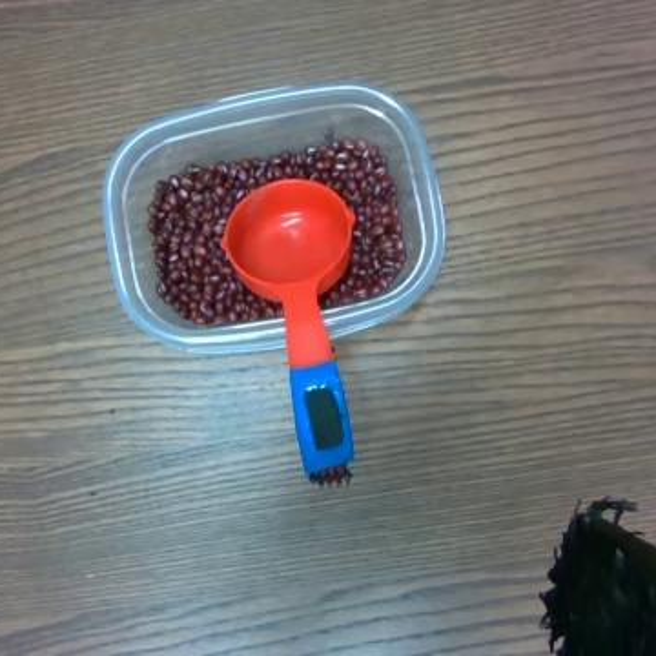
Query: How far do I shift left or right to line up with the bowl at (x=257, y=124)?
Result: left 1.1 cm
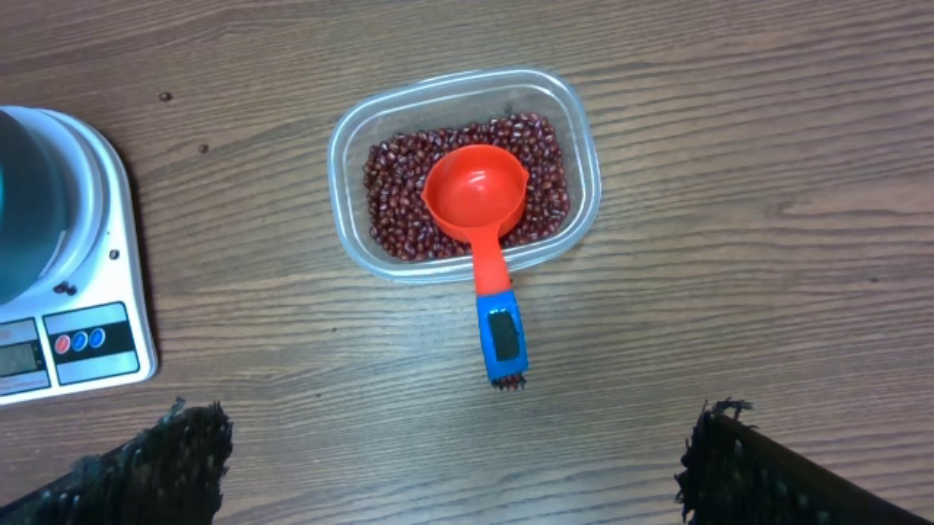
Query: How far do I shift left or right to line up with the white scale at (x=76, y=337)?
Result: left 29.4 cm
